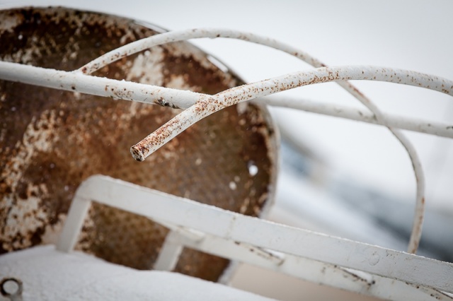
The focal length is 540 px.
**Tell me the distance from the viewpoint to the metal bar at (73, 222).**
74.8cm

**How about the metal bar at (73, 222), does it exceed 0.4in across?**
yes

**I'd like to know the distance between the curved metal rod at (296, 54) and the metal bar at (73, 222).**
38.2cm

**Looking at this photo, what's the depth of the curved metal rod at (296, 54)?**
70.1cm

